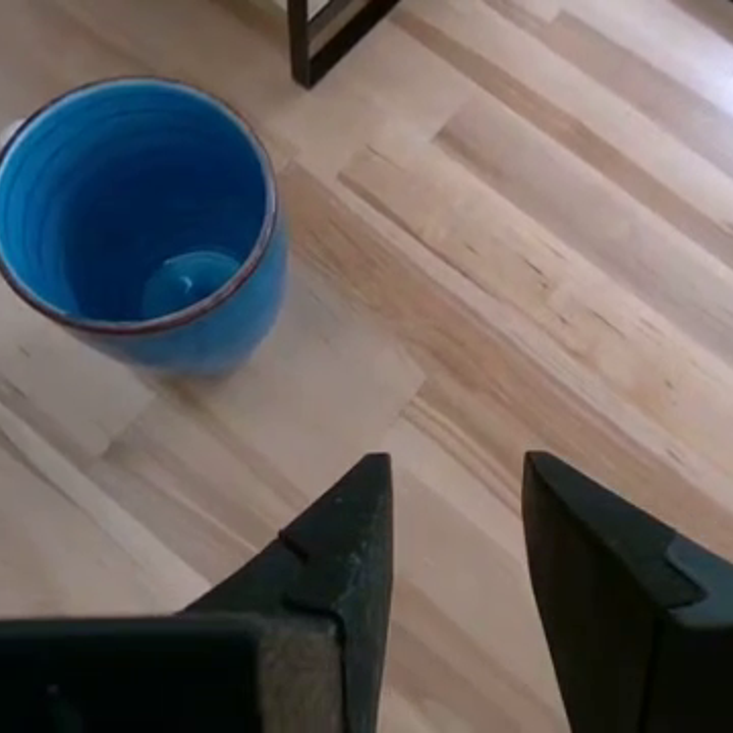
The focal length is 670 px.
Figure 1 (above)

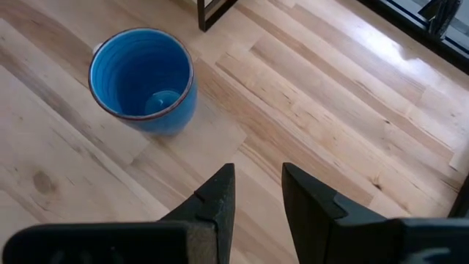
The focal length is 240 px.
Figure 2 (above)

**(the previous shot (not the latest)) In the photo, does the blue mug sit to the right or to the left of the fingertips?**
left

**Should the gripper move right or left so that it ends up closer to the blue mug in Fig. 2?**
left

